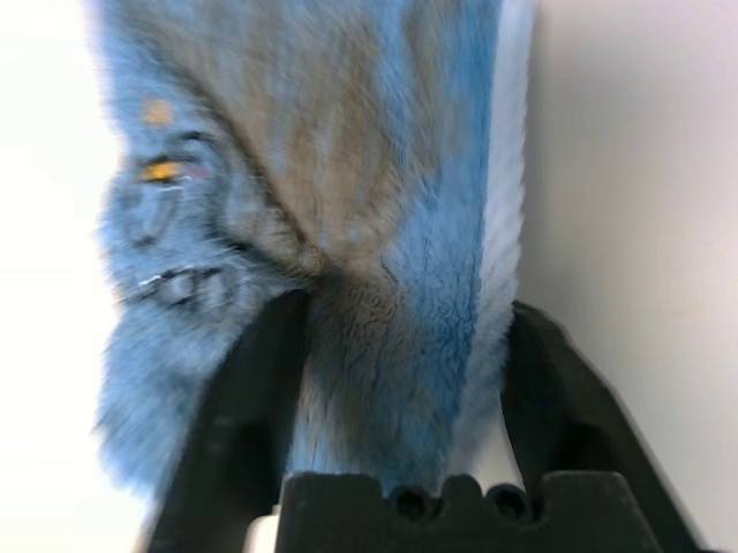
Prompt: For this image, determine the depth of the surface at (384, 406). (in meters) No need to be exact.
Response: Roughly 0.13 m.

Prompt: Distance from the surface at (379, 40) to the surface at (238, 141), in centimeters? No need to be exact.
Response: It comes to 5 cm.

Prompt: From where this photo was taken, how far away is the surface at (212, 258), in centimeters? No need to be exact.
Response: I'd say 14 cm.

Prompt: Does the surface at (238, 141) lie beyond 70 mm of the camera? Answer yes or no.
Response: yes

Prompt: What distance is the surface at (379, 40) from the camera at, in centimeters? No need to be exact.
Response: That's 13 cm.

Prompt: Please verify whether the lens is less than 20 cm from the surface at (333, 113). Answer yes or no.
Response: yes

